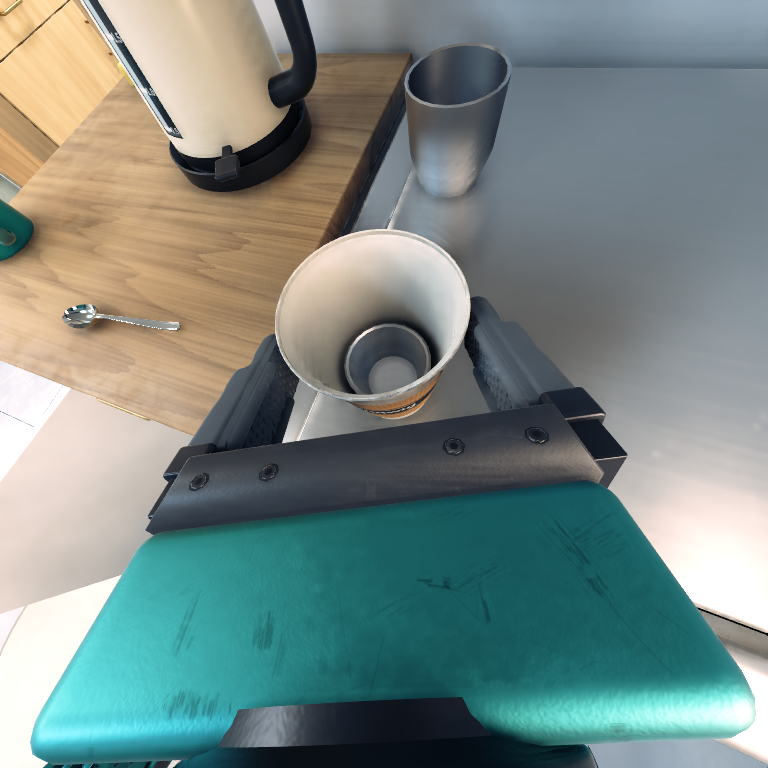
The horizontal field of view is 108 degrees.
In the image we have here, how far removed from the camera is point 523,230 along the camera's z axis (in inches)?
10.34

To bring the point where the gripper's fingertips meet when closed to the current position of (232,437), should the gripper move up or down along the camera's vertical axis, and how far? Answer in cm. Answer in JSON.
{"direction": "down", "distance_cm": 4.2}

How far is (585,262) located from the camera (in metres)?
0.243

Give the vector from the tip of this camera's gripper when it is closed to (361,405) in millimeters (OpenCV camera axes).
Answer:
(-7, 35, -12)

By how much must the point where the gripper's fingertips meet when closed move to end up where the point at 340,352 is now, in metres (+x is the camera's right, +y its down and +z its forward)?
(-0.026, 0.002, 0.044)

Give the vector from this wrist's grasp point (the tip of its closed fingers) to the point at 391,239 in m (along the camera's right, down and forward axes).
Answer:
(0.008, -0.049, -0.010)

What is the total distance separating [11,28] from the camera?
1185 mm

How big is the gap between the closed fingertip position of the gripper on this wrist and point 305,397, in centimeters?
11.4

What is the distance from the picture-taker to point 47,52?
1.287 meters

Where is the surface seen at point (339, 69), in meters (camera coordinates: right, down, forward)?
(-0.063, -0.444, 0.392)

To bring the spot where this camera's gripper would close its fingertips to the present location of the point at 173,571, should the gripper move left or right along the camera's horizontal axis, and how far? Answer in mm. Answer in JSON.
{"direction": "left", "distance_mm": 34}

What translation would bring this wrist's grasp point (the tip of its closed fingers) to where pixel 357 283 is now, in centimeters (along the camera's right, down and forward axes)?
(-1.1, -3.6, 1.5)

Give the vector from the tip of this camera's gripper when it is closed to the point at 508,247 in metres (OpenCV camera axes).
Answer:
(0.121, -0.103, 0.108)

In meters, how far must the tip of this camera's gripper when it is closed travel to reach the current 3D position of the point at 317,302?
0.040

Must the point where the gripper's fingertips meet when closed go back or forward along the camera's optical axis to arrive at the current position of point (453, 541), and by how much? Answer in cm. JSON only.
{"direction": "back", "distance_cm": 10.5}

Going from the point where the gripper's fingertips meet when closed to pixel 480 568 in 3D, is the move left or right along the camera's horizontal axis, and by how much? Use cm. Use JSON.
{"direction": "right", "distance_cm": 1.9}

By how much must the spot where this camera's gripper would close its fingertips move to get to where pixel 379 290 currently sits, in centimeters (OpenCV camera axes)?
(0.2, -3.4, 2.3)

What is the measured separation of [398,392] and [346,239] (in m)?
0.088

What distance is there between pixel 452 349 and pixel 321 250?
0.279 feet

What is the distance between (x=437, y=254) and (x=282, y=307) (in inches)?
3.13
